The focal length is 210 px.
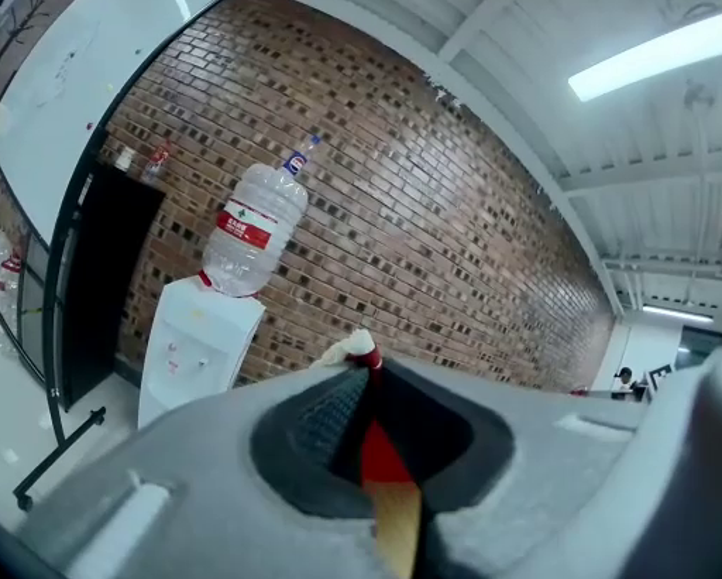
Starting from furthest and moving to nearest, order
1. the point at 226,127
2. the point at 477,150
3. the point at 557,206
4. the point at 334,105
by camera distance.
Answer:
the point at 557,206 > the point at 477,150 > the point at 334,105 > the point at 226,127

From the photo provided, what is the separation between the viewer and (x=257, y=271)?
69.7 cm

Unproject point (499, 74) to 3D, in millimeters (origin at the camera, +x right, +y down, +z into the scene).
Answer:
(1029, -1576, 916)

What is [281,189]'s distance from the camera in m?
0.62

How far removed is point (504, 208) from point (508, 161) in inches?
14.94

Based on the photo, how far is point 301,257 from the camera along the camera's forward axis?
0.97m

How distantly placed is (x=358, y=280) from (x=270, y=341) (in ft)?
1.74

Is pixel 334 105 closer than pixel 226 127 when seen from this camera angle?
No

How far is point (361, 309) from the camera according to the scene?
3.613 feet

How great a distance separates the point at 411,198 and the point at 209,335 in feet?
3.51

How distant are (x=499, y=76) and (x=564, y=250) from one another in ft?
5.53

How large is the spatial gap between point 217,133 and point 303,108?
0.44m

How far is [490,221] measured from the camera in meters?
1.22

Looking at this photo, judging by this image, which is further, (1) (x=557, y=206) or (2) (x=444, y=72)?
(1) (x=557, y=206)

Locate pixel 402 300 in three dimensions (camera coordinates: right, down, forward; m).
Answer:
(0.225, 0.060, 1.153)

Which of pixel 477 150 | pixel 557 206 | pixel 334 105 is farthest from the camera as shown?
pixel 557 206

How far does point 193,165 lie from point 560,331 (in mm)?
3233

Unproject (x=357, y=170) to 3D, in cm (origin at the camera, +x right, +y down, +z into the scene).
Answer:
(-2.3, -58.6, 95.3)

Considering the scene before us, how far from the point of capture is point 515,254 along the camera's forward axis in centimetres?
134.2

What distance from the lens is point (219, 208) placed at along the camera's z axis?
83.3 cm

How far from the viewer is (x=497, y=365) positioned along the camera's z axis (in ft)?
4.91

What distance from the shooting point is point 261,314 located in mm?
818
